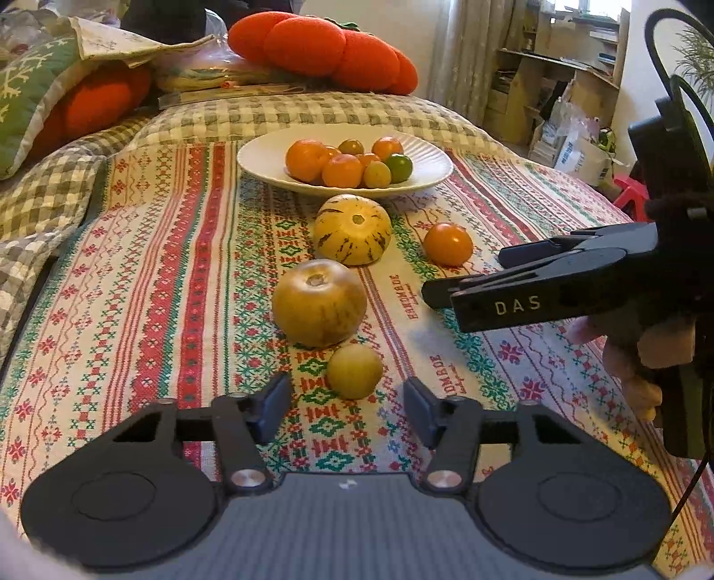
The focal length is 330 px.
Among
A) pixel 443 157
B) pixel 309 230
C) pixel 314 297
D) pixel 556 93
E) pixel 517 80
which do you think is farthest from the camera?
pixel 517 80

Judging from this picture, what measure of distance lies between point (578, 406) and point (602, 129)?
6.292 feet

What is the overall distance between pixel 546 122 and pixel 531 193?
5.770 ft

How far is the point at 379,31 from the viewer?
1.650m

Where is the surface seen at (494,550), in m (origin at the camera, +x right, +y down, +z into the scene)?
(0.024, 0.040, 0.039)

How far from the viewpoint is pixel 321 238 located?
219mm

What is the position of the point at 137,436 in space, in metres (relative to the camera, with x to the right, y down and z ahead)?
(-0.059, 0.037, 0.075)

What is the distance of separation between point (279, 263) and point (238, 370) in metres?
0.092

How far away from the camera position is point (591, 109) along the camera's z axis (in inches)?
49.13

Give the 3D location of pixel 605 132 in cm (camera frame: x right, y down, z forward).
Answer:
(138.0, -91.9, 118.2)

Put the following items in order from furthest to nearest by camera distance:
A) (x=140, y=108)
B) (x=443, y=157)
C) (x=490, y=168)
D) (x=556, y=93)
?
(x=556, y=93) > (x=140, y=108) > (x=490, y=168) > (x=443, y=157)

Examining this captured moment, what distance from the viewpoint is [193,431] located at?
88 millimetres

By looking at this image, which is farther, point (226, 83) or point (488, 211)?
point (226, 83)

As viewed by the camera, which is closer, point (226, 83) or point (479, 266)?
point (479, 266)

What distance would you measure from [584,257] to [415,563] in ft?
0.470

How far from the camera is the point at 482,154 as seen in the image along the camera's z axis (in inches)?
17.24

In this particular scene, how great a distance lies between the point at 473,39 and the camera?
154.4 centimetres

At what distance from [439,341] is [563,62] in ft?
6.762

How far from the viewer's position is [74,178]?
0.815ft

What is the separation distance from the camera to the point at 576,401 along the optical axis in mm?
158

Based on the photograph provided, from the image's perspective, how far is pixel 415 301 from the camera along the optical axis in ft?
0.707

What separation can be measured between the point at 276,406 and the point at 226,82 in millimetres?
577

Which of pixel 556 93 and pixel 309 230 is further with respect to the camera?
pixel 556 93
